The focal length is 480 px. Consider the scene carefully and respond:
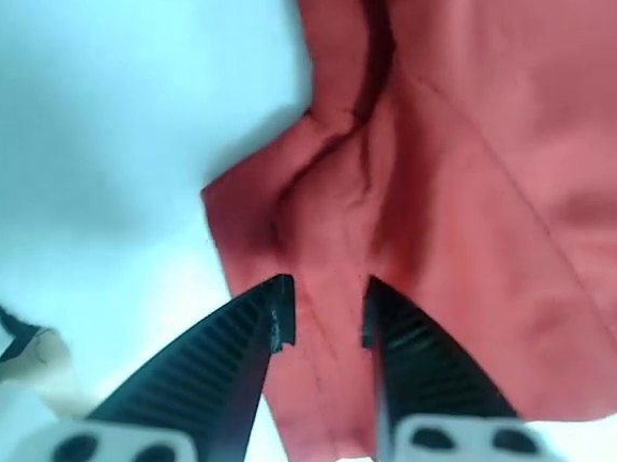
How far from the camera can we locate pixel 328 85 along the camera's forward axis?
4.70 inches

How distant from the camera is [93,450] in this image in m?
0.07

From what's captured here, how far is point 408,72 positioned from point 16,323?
0.13m

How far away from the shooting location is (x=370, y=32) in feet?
0.38

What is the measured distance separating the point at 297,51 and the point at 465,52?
1.64 inches

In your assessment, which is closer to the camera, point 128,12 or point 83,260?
point 128,12

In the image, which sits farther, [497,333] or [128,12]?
[497,333]

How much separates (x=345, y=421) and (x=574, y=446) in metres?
0.09

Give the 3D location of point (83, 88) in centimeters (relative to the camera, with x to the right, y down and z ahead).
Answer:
(-5.4, -3.4, 11.6)

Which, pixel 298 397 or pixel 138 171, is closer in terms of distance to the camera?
pixel 138 171

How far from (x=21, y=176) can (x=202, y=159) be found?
4.5 centimetres

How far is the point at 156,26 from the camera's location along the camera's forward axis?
112 millimetres

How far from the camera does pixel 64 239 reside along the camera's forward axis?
0.430 ft

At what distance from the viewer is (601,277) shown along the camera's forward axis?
0.483ft

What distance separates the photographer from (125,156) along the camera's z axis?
0.12m

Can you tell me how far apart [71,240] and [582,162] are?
0.14 m

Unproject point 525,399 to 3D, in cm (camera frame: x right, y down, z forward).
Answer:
(7.4, 5.8, 16.5)

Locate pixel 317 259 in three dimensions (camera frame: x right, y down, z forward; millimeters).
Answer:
(3, 8, 138)

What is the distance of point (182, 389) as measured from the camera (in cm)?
9.1

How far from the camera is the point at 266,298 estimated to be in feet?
0.40

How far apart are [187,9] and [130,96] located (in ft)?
0.08
